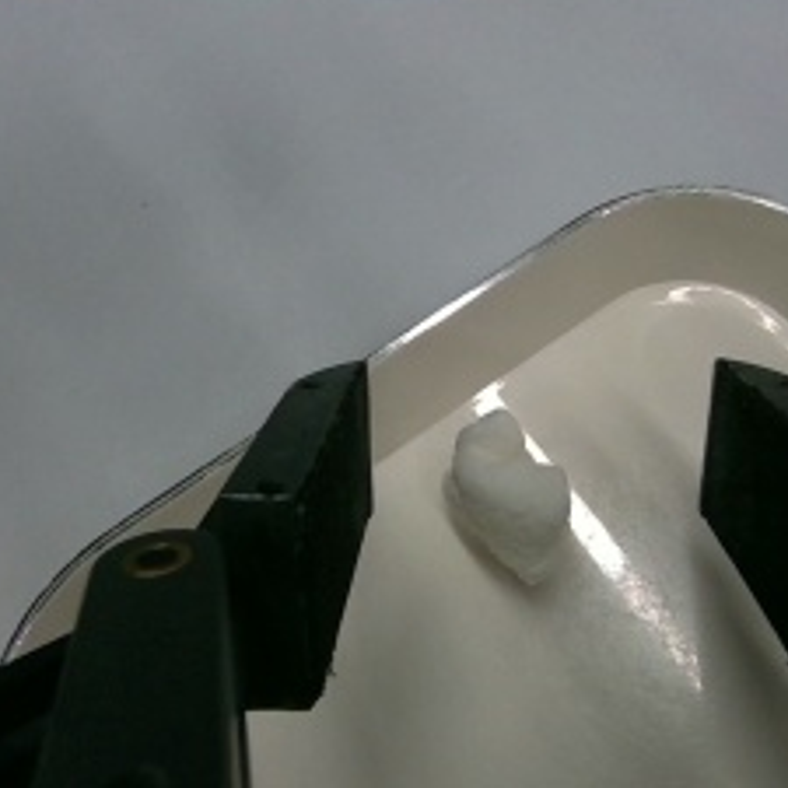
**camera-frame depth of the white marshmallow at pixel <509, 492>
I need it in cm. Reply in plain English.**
From where the picture was taken, the white marshmallow at pixel <509, 492> is about 10.5cm away.

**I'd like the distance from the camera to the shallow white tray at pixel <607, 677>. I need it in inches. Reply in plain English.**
Along the camera's viewing axis, the shallow white tray at pixel <607, 677> is 4.3in out.

